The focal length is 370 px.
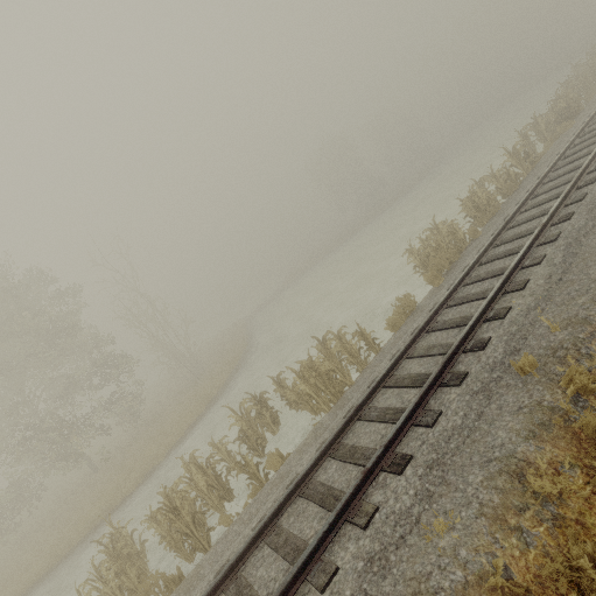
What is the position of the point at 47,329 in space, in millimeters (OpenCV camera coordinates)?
(-14546, 1872, 20583)

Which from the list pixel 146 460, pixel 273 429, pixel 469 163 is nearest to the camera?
pixel 273 429

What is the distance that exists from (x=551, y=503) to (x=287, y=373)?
13.4 meters

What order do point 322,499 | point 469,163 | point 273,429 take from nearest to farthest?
point 322,499, point 273,429, point 469,163

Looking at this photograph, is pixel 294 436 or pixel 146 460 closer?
pixel 294 436

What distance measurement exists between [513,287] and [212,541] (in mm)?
9434

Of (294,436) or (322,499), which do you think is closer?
(322,499)

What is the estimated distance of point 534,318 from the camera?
7309 mm

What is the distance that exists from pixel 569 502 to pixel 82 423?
78.7 feet

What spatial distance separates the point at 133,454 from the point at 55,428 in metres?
4.38

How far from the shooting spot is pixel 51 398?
24392 millimetres

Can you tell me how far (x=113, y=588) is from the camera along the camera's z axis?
8.15 metres

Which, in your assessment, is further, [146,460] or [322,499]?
[146,460]

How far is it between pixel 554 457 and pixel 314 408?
23.0 ft

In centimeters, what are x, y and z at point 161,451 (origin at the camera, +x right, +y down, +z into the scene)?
(-708, 799, 1833)

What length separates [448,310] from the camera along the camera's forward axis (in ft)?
31.9

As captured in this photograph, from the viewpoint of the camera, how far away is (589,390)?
5.31 metres

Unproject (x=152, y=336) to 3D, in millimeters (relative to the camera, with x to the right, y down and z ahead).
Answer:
(-11310, 3052, 27942)

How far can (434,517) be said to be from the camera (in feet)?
16.1

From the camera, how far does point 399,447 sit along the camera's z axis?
248 inches
